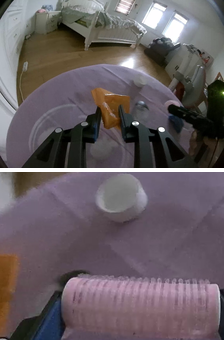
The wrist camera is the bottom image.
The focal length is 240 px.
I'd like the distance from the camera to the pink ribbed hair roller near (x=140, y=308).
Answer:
About 10.2 cm.
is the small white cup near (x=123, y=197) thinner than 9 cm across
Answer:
Yes.
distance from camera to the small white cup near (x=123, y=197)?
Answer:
About 18.7 cm.
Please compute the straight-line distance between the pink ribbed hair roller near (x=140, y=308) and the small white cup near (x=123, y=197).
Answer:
About 10.5 cm.
